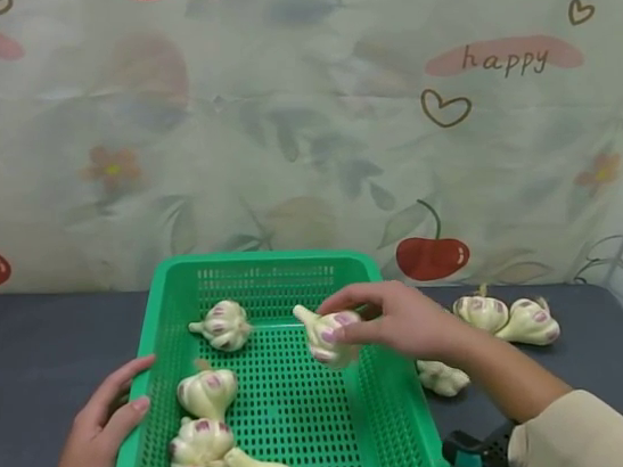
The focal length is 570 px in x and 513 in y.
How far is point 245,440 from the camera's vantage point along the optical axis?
61.7 centimetres

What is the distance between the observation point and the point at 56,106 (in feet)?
2.019

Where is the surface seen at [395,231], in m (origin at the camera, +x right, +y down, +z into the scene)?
(0.113, -0.004, 0.788)

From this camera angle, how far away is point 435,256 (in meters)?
0.820

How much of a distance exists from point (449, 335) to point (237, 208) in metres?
0.373

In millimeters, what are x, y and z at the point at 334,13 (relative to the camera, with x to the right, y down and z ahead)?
(25, -267, 600)

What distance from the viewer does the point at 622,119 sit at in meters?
0.694

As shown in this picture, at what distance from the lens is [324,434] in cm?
62.4

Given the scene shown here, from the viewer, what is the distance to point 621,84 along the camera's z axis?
663 mm

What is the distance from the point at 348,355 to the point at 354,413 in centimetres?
13.1

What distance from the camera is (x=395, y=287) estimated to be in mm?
518

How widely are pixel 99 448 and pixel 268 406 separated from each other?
21.0cm

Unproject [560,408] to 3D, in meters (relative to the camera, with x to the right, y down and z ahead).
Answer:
(0.171, 0.132, 0.421)

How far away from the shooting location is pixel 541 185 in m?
0.733

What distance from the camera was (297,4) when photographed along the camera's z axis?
58.6 cm

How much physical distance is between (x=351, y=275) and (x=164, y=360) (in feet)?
0.807
